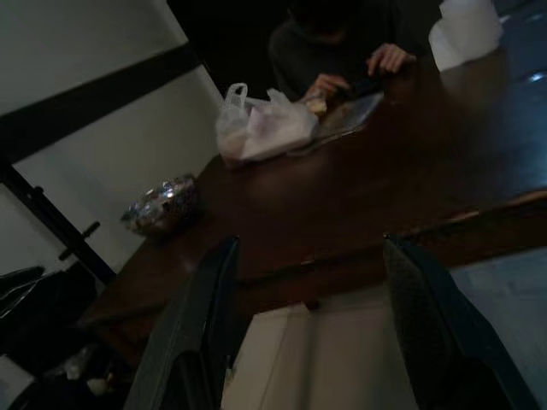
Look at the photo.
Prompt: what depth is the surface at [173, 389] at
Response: Approx. 63 millimeters.

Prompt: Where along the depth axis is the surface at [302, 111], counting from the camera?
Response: Approx. 718 millimeters.

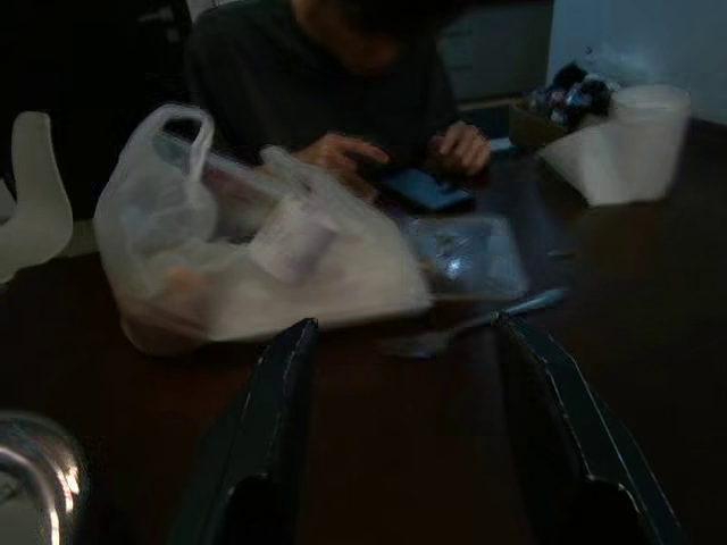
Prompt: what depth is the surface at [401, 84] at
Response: Approx. 767 millimeters.

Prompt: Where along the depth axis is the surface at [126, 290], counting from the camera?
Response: Approx. 358 millimeters.

